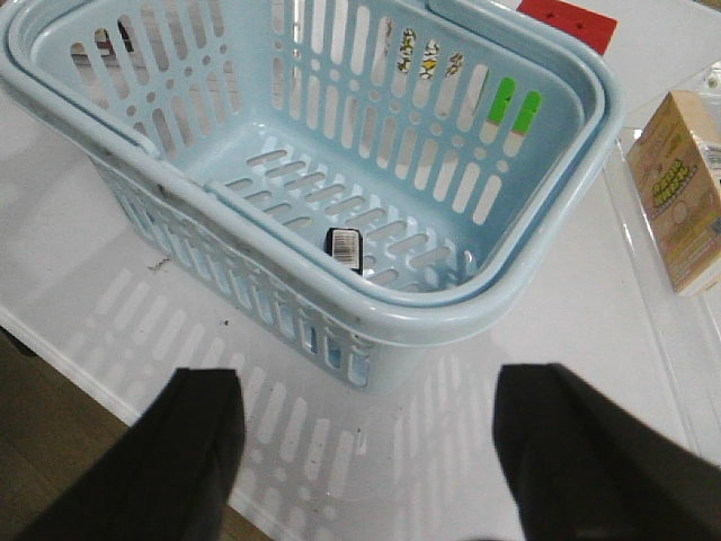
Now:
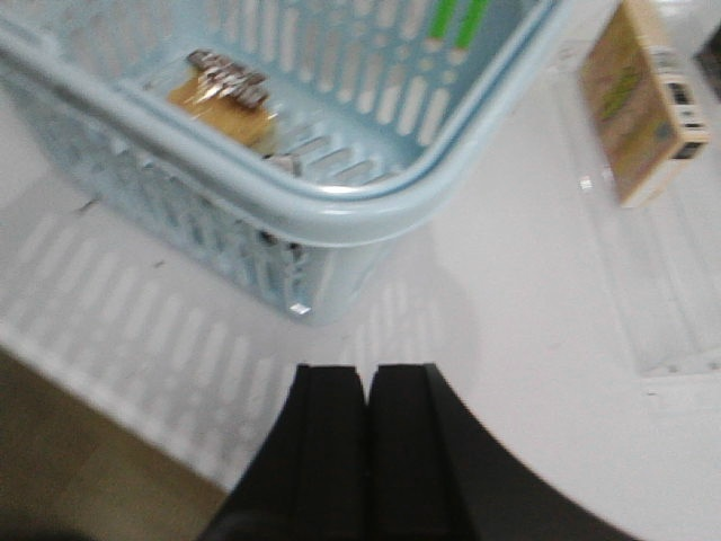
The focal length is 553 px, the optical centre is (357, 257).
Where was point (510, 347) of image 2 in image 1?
hidden
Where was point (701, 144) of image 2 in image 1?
out of view
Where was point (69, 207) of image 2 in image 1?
[145, 264]
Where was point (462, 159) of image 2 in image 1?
[532, 269]
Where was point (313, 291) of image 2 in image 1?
[375, 369]
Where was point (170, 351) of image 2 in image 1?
hidden
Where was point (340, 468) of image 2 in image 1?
on the gripper
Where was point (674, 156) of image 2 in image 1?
out of view
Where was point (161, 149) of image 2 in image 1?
[252, 244]
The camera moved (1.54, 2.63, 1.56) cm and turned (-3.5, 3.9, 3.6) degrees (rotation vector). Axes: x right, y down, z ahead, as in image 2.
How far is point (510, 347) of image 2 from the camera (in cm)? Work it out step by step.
Same point in image 1: hidden, so can't triangulate
Depth ≈ 39.4 cm
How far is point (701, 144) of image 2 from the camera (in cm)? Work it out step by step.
Same point in image 1: out of view, so can't triangulate
Depth ≈ 39.3 cm
